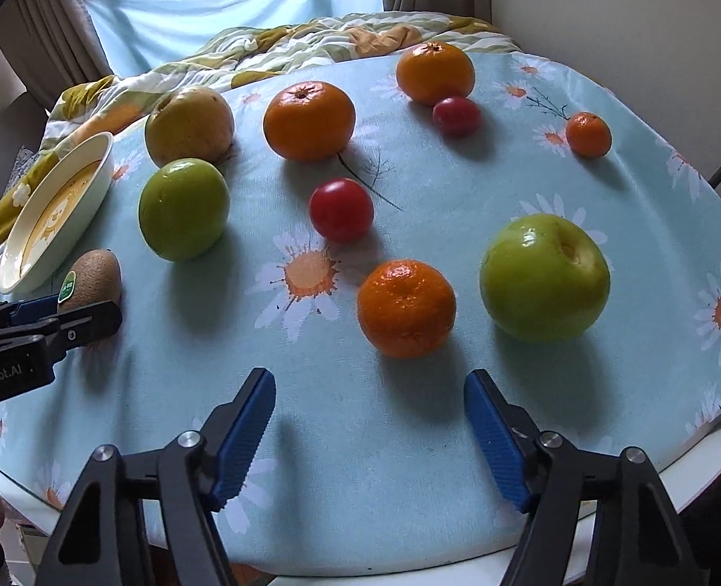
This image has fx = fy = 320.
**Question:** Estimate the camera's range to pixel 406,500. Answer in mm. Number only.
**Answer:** 102

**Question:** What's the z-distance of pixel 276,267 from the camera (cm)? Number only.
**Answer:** 15.8

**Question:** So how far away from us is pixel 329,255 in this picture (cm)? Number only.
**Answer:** 15.7

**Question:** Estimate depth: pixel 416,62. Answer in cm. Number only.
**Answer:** 17.9

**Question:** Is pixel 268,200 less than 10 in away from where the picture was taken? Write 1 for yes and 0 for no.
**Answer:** 1

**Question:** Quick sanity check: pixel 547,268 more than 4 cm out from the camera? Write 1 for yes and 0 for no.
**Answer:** 1

